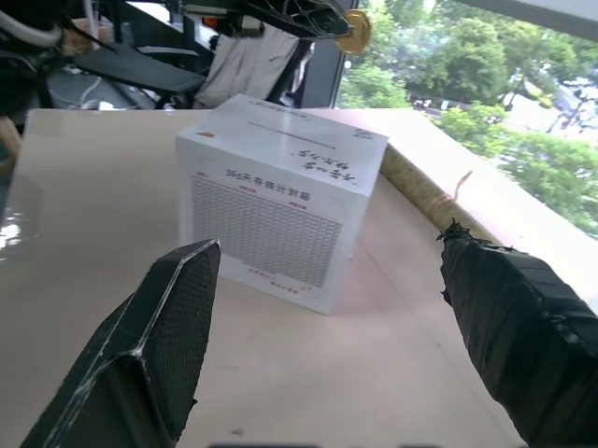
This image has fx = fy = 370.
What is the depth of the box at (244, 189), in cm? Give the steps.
Actual span ≈ 15.8 cm
Opposite edges: (180, 169), (359, 226)
Apparent span = √((359 − 180)² + (226 − 169)²) = 188 px
Depth = focal length × actual span / apparent span = 370 × 15.8 / 188 = 31.1 cm
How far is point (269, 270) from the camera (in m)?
0.353
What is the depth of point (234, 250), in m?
0.355
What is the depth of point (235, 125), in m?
0.325
